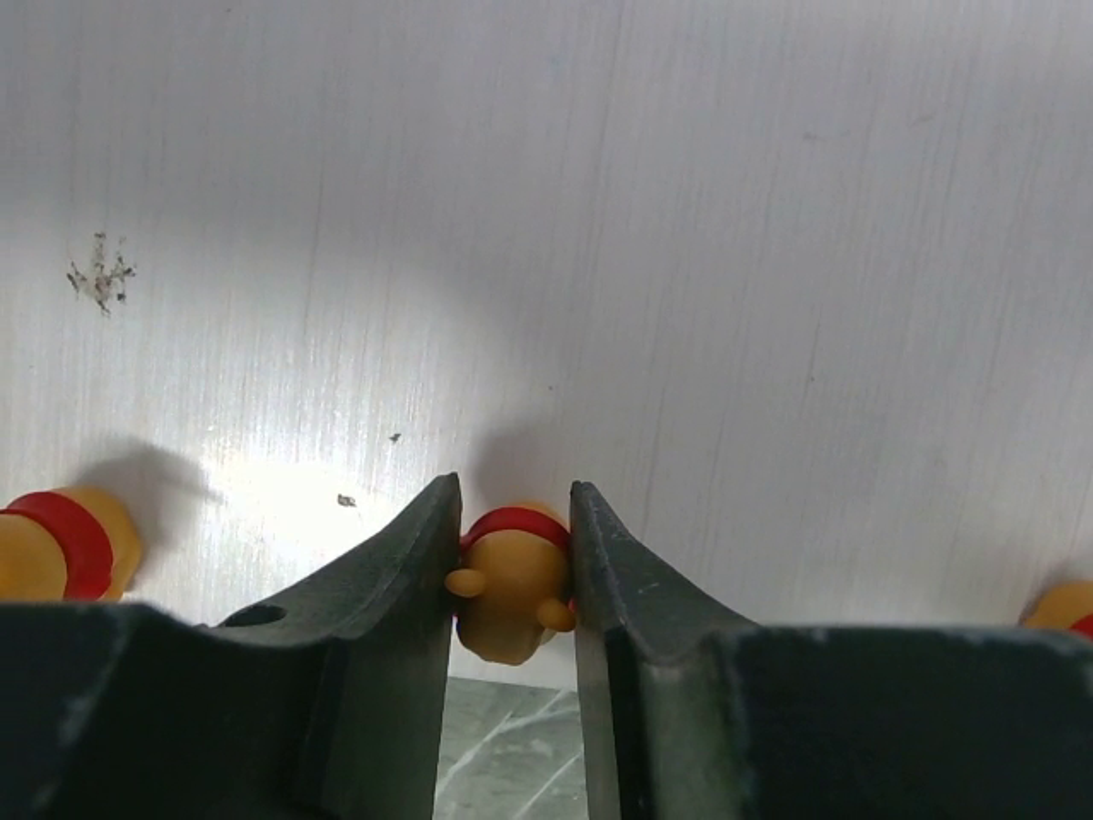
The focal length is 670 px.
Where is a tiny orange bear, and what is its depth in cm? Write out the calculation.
Location: (509, 579)
Endpoints: (503, 508), (515, 663)
Span in the image = sqrt((515 - 503)^2 + (663 - 508)^2) = 155 px
Real span: about 3.1 cm
Distance from the camera = focal length * real span / span in the image = 670 * 3.1 / 155 = 13.4 cm
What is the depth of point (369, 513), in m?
0.168
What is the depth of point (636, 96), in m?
0.155
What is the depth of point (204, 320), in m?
0.160
